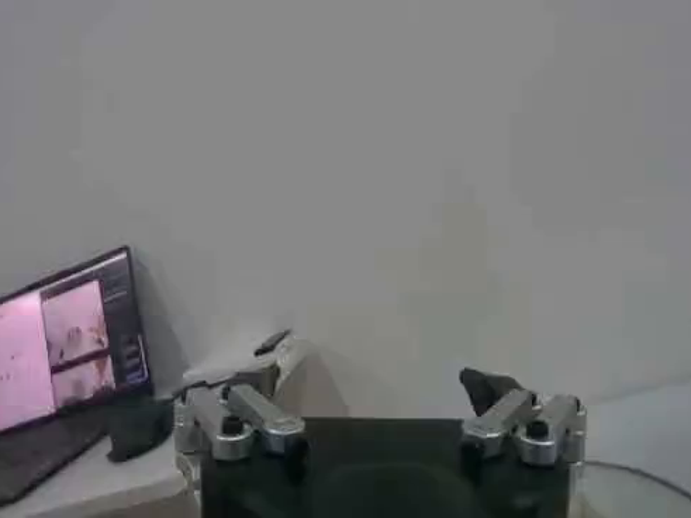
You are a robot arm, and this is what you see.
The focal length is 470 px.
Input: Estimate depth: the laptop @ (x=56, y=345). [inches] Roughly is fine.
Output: 32 in
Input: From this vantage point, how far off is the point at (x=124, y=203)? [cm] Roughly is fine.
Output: 81 cm
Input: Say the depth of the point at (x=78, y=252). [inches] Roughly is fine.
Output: 33 in
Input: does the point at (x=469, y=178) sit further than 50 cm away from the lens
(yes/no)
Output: Yes
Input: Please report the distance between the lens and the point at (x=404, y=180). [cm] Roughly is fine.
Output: 68 cm
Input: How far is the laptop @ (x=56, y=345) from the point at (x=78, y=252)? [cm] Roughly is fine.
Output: 17 cm
